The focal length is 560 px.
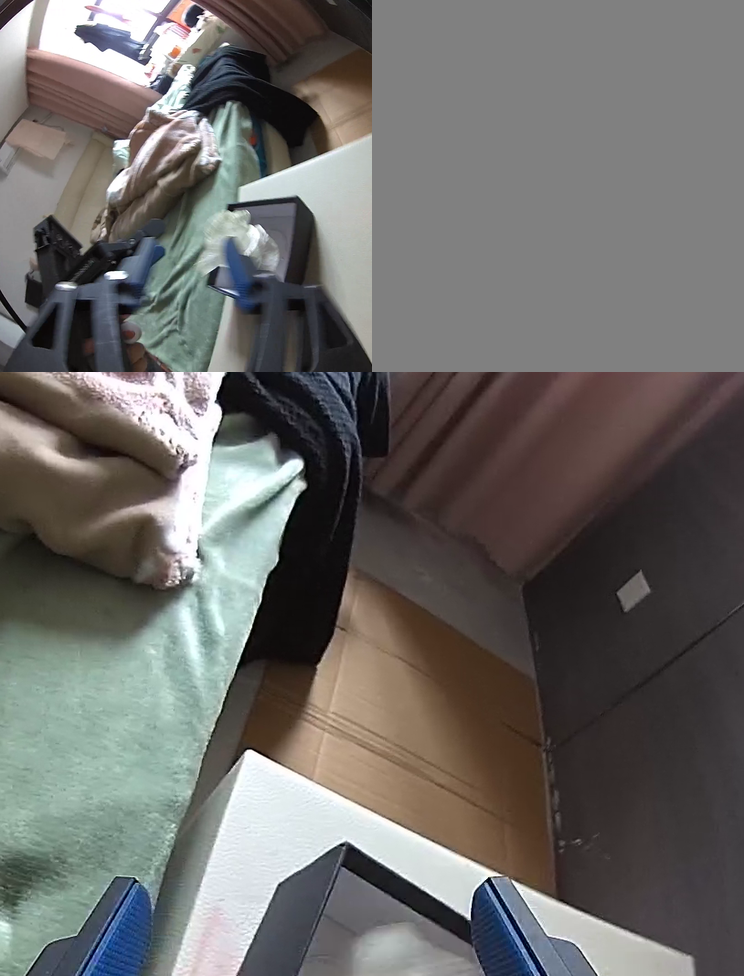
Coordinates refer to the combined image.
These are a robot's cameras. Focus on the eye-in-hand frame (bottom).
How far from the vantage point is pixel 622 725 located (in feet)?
3.65

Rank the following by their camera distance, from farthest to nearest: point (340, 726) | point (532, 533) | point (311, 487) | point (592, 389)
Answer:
point (532, 533) > point (592, 389) > point (340, 726) > point (311, 487)

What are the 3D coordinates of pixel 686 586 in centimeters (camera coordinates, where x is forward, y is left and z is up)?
(111.9, -71.1, 21.2)

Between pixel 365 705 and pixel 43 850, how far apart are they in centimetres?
85.7

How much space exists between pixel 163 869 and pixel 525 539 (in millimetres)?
1547

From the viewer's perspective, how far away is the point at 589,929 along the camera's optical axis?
35.2 centimetres

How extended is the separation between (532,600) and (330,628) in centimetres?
97.6

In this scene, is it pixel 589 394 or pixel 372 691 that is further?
pixel 589 394

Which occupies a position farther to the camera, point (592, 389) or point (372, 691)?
point (592, 389)

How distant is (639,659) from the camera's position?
1.16m

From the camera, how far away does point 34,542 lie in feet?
0.88

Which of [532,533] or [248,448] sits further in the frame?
[532,533]

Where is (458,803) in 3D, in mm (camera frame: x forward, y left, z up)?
(1020, -163, -238)

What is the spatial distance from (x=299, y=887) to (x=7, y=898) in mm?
120

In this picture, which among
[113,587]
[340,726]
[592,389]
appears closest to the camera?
[113,587]

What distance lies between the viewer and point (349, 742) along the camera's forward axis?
0.96 meters

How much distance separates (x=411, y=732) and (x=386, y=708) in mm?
66

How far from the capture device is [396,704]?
1089mm

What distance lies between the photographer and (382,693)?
1.09 meters

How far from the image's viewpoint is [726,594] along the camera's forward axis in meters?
1.00

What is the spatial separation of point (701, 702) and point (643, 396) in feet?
2.73

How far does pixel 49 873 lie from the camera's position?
0.608ft

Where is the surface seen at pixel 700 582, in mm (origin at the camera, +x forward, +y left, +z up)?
(1084, -729, 220)
